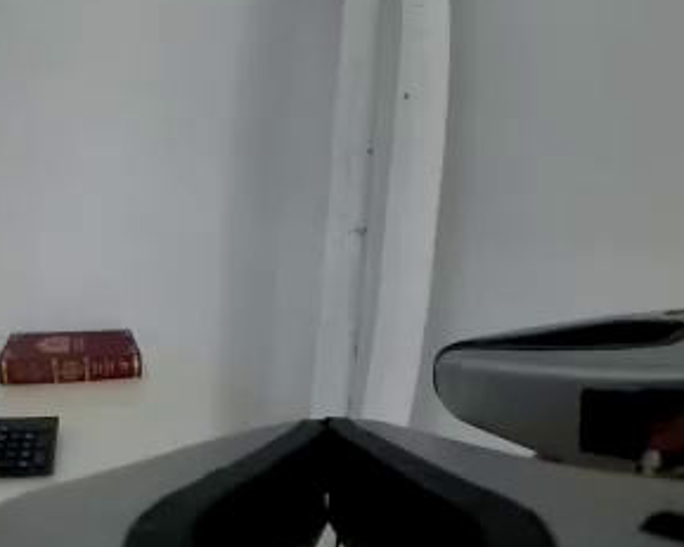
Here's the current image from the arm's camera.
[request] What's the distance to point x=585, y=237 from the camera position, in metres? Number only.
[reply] 0.565
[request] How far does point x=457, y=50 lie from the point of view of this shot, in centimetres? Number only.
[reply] 71.9
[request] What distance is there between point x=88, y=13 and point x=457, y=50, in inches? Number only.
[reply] 34.7
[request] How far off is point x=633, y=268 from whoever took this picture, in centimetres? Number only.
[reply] 50.9
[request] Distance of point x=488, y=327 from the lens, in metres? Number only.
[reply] 0.720
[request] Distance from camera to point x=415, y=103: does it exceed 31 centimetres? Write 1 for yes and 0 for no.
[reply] 1
